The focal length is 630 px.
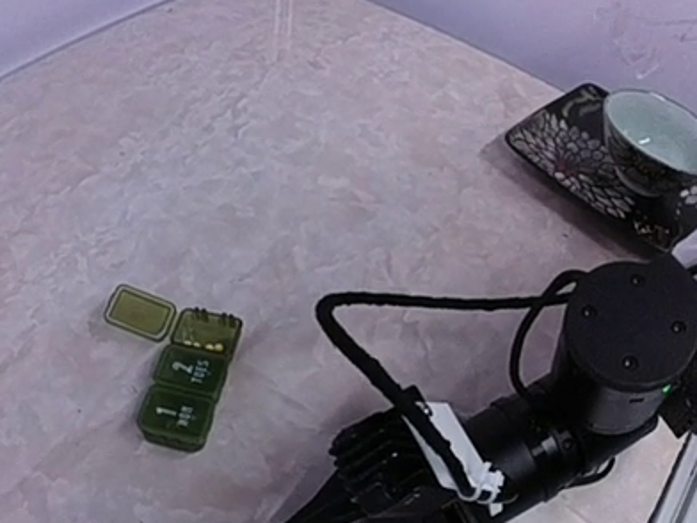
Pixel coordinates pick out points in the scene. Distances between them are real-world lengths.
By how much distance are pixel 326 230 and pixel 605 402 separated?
0.276m

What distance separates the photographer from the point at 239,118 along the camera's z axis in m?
0.560

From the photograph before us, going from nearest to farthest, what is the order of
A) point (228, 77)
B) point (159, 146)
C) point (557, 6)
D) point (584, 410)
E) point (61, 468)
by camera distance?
1. point (584, 410)
2. point (61, 468)
3. point (159, 146)
4. point (228, 77)
5. point (557, 6)

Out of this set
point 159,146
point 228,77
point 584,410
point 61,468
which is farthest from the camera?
point 228,77

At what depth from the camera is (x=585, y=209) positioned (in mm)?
527

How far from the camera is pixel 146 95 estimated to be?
57.4 cm

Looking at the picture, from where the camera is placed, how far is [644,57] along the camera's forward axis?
2.149 ft

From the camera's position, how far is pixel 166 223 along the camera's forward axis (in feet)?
1.512

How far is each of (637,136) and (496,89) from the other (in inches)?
7.06

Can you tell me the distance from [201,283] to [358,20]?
442mm

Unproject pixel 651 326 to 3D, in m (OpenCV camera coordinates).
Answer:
(0.123, 0.025, 0.233)

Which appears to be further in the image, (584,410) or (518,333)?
(518,333)

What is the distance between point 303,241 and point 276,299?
0.193 ft

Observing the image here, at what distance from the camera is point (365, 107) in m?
0.591

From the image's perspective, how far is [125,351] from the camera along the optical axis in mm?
382

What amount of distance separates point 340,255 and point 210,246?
95 millimetres

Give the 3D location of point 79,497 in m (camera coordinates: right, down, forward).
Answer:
(-0.151, 0.130, 0.312)

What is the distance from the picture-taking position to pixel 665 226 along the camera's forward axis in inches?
20.01

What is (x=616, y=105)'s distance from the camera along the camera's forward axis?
52.4cm

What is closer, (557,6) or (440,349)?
(440,349)

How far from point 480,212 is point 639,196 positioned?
0.162m

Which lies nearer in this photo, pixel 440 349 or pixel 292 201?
pixel 440 349

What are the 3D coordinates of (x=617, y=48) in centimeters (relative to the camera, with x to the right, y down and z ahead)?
(31.8, -25.5, 67.2)
